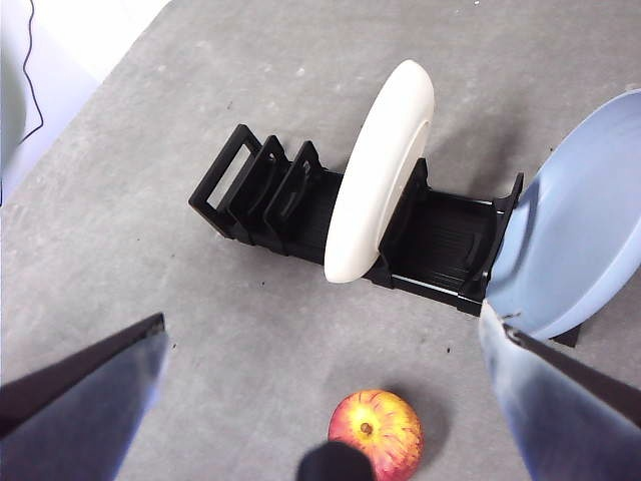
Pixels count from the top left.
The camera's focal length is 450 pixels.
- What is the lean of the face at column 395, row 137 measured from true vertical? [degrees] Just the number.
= 11
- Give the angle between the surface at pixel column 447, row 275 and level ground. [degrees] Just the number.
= 9
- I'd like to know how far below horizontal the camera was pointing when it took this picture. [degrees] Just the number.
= 54
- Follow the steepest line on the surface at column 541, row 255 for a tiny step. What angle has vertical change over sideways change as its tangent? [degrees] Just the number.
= 63
